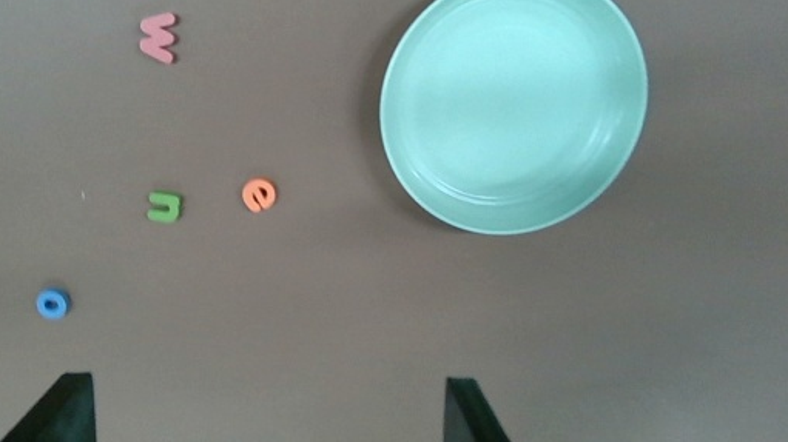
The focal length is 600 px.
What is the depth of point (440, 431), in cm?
55.7
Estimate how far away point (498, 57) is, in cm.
44.7
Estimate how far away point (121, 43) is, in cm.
44.1
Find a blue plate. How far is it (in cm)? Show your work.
Position in the image: (517, 87)
Opposite edges: (415, 199), (611, 3)
Size in the image = √((611 - 415)² + (199 - 3)²) = 277 px
Physical size ≈ 19.8 cm
Distance from the camera = focal length · physical size / size in the image = 600 · 19.8 / 277 = 42.9 cm
